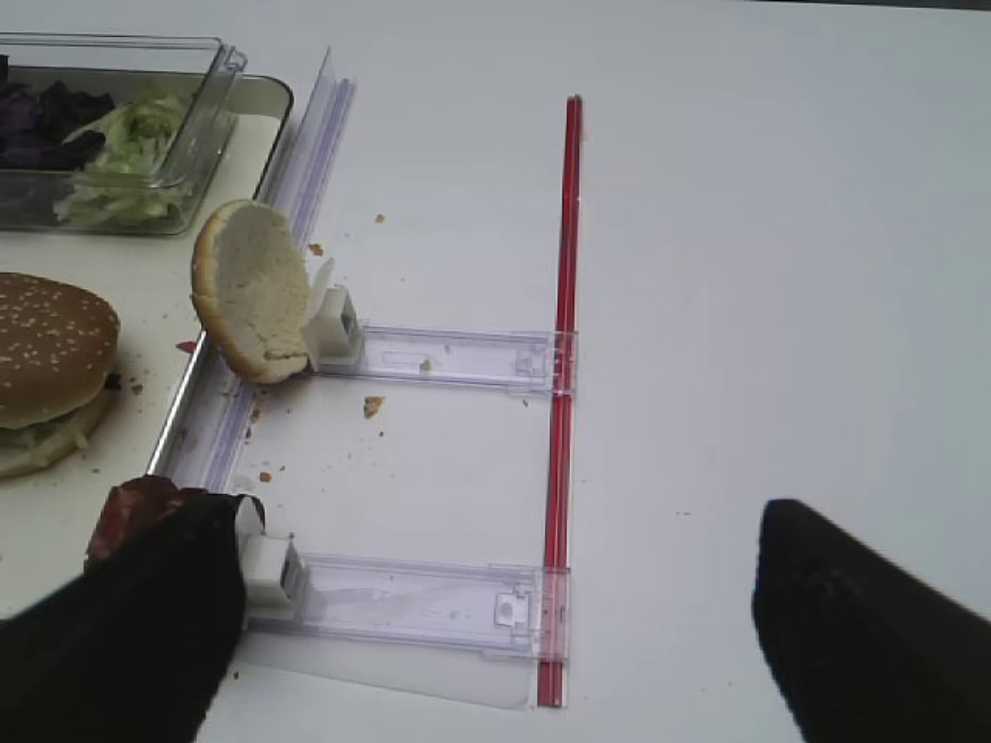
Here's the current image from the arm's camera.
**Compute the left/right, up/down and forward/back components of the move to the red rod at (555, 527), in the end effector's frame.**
It's 0.027 meters right, 0.132 meters down and 0.197 meters forward.

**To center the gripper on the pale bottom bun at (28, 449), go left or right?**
Left for the pale bottom bun at (28, 449).

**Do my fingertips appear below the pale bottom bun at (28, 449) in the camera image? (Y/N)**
Y.

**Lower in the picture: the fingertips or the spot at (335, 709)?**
The spot at (335, 709) is lower in the picture.

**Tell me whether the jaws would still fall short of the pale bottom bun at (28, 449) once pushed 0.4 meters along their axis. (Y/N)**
N.

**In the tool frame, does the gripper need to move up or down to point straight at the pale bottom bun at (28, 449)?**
It's down.

